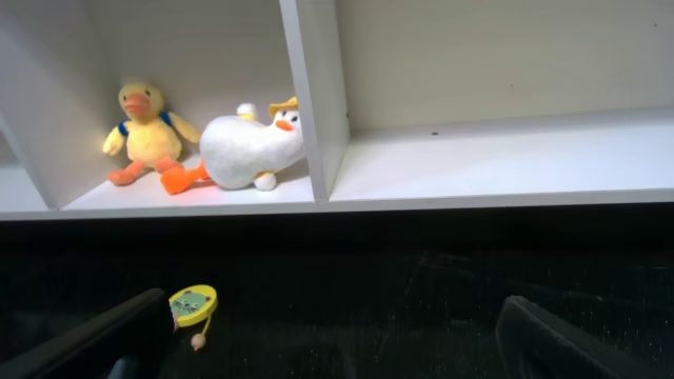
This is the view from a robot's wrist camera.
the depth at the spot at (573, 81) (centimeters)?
42.0 cm
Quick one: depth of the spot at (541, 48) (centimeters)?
41.0 cm
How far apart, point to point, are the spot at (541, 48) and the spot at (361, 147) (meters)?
0.245 m
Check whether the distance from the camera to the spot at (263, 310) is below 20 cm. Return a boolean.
false
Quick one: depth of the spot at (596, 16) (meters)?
0.388 m
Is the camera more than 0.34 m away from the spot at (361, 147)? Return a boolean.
true
